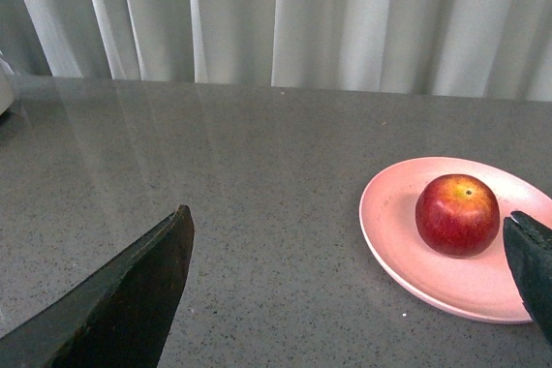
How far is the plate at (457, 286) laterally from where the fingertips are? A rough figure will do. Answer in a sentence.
In the left-right direction, the plate is displaced from the claw by 0.13m right.

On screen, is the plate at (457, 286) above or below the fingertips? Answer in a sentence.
In the photo, the plate at (457, 286) is below the fingertips.

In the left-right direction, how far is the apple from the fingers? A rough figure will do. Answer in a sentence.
Laterally, the apple lies away from the gripper tips by 0.13m right.

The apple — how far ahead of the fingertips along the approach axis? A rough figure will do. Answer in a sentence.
Depth-wise, along the approach, the apple lies in front of the fingers by 0.20m.

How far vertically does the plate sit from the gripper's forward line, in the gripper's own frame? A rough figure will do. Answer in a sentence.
In the gripper frame, the vertical correction needed to align with the plate is 0.23m down.

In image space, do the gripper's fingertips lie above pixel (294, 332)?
Yes.

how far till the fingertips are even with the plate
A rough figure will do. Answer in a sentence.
In the pointing direction, the distance still to close between the jaws and the plate is 0.17m.

